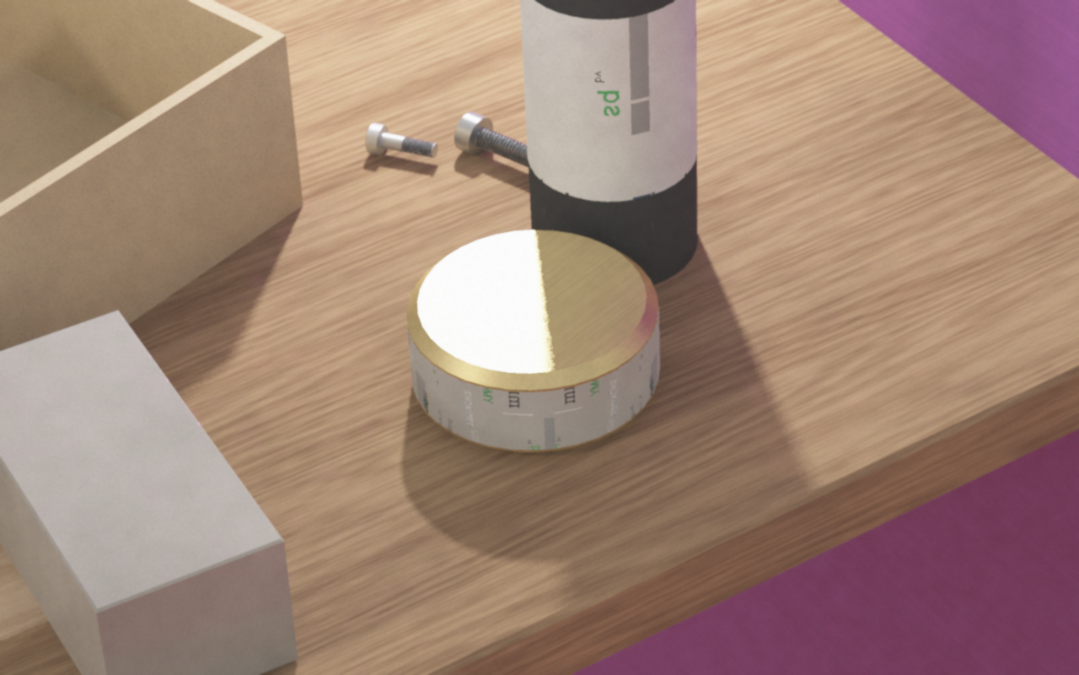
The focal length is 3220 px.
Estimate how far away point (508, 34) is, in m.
1.272
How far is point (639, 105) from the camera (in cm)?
109.3
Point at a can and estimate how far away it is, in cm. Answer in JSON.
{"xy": [534, 341], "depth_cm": 106.7}
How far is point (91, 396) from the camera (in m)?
1.027
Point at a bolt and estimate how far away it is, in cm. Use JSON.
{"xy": [396, 143], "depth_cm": 120.4}
